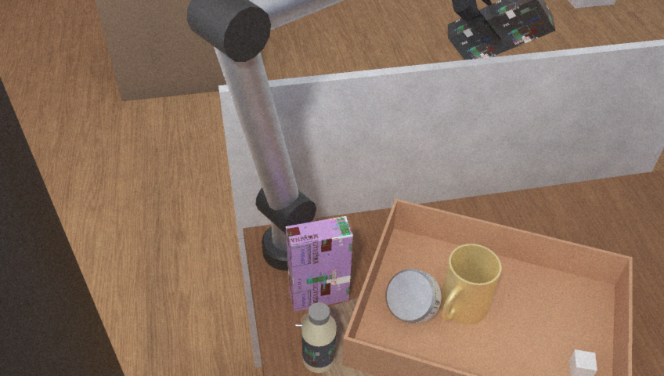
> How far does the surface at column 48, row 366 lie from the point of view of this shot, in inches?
About 36.7 inches.
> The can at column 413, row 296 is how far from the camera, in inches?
About 40.0 inches.
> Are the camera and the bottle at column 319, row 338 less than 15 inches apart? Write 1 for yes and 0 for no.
0
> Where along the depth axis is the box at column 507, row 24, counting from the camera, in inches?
About 47.5 inches.
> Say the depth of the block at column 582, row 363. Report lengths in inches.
About 37.9 inches.
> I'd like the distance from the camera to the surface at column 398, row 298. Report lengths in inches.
About 40.4 inches.
